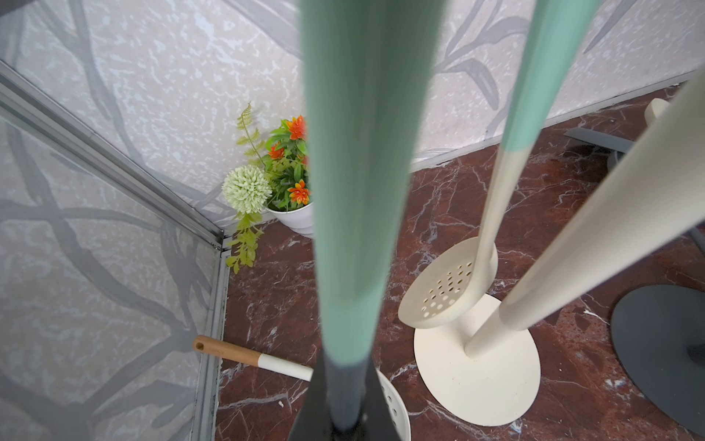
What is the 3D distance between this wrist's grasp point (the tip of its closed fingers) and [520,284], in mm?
92

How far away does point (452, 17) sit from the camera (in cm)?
31.7

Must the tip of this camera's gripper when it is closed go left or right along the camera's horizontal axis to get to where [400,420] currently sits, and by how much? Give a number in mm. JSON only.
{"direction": "right", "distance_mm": 54}

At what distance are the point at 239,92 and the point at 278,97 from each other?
0.051 metres

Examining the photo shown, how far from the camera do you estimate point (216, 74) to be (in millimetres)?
314

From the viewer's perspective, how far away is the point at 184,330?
42.3 cm

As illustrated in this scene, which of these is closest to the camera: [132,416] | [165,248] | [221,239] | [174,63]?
[174,63]

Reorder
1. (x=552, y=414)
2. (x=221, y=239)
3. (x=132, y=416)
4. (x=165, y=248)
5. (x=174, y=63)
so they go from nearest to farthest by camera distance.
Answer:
(x=552, y=414), (x=174, y=63), (x=132, y=416), (x=165, y=248), (x=221, y=239)

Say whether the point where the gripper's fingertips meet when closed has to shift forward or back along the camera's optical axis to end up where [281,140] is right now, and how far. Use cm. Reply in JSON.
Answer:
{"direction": "forward", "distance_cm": 21.1}

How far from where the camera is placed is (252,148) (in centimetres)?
34.5

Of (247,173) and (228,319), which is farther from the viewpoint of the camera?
(228,319)

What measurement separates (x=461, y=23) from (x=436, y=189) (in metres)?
0.221

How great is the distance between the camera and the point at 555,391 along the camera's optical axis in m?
0.271

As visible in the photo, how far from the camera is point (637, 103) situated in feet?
1.379

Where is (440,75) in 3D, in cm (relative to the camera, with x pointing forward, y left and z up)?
(37.2, -13.4, 20.3)

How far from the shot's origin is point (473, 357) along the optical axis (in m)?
0.294

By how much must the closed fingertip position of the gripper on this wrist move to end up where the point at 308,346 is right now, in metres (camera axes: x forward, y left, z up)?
(0.264, 0.062, -0.122)

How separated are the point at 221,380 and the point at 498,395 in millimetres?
368

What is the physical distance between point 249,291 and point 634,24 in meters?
0.714

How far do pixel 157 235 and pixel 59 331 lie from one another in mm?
174

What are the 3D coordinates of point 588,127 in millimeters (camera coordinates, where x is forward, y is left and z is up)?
(419, -404, 147)

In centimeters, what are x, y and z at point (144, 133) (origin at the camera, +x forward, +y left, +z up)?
(35.2, 29.5, 11.5)

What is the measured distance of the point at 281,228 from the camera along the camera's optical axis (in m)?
0.477

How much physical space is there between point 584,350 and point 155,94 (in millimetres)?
595

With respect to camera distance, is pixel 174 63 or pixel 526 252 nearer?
pixel 174 63

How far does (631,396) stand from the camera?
0.255 meters

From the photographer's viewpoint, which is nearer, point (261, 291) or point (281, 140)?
point (281, 140)
